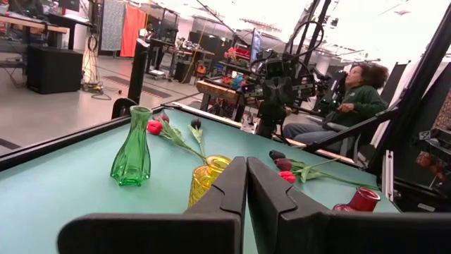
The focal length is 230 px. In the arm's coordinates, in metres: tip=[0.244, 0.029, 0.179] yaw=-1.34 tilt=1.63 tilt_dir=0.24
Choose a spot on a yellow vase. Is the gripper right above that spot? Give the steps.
Yellow vase: pixel (206, 173)
Where the gripper would land: below the image
Error right in the image ≈ -0.012 m
Error up in the image ≈ 0.199 m
Image right, in the arm's axes = (cos(yaw), sin(yaw)) = (cos(-1.34), sin(-1.34)) = (0.229, -0.973)
Image up, in the arm's axes = (-sin(yaw), cos(yaw)) = (0.973, 0.229)
Move = error right × image right + error up × image up = -0.012 × (0.229, -0.973) + 0.199 × (0.973, 0.229) = (0.191, 0.057) m
Goal = tip + move = (0.244, 0.029) + (0.191, 0.057) = (0.435, 0.086) m
Distance to move = √(0.191² + 0.057²) = 0.199 m
Lined up (within 0.02 m)? 0.199 ≥ 0.02, so no
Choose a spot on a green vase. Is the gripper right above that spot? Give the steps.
Green vase: pixel (130, 169)
Where the gripper would land: below the image
Error right in the image ≈ -0.133 m
Error up in the image ≈ 0.243 m
Image right, in the arm's axes = (cos(yaw), sin(yaw)) = (cos(-1.34), sin(-1.34)) = (0.229, -0.973)
Image up, in the arm's axes = (-sin(yaw), cos(yaw)) = (0.973, 0.229)
Move = error right × image right + error up × image up = -0.133 × (0.229, -0.973) + 0.243 × (0.973, 0.229) = (0.206, 0.185) m
Goal = tip + move = (0.244, 0.029) + (0.206, 0.185) = (0.450, 0.214) m
Distance to move = √(0.206² + 0.185²) = 0.277 m
Lined up (within 0.02 m)? 0.277 ≥ 0.02, so no
